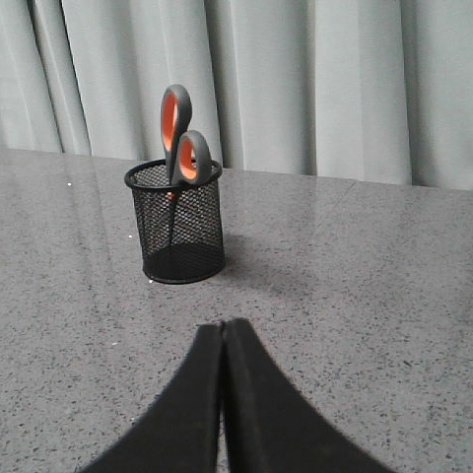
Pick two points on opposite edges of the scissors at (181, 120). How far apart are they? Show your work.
Real span: about 7.5 cm
Endpoints: (176, 84), (191, 183)
Span in the image = sqrt((191 - 176)^2 + (183 - 84)^2) = 100 px
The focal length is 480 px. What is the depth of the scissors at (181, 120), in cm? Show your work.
Depth = focal length * real span / span in the image = 480 * 7.5 / 100 = 36.0 cm
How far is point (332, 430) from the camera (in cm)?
7.0
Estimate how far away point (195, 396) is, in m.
0.080
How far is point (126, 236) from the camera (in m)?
0.551
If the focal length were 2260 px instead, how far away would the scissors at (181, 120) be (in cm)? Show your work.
Depth = focal length * real span / span in the image = 2260 * 7.5 / 100 = 169.5 cm
